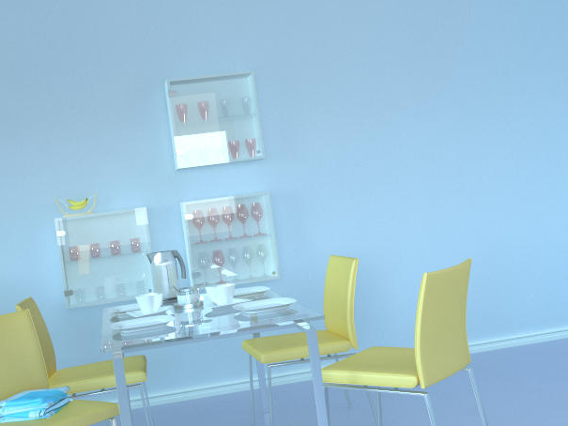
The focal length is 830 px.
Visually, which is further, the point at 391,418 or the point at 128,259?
the point at 128,259

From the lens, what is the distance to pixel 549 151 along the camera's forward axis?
4.73 meters

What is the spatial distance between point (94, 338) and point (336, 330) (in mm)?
1332

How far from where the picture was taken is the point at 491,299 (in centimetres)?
466

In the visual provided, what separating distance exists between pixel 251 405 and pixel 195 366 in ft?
2.32

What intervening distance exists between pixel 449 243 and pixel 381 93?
90cm

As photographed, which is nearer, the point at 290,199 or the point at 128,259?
the point at 128,259

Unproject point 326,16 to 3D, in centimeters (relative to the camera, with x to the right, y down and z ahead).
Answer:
(22, -105, 447)

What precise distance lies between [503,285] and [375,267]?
0.75 meters

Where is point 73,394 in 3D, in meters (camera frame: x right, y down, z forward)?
(-0.83, 0.72, 3.23)

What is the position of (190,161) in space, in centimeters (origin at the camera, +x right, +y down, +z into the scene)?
(-47, -26, 415)

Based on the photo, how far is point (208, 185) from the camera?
14.2 feet

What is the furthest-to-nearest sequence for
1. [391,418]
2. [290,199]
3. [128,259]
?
1. [290,199]
2. [128,259]
3. [391,418]

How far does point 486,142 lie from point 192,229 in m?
1.71

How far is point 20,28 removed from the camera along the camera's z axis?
4.13m

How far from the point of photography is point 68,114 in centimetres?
418

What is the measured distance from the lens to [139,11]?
4262mm

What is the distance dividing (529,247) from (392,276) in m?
0.80

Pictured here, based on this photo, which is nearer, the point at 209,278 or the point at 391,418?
the point at 391,418

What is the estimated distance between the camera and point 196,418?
3895mm

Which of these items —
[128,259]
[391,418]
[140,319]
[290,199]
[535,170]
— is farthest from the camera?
[535,170]

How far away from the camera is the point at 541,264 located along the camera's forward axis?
4721 millimetres

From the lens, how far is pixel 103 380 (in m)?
3.22
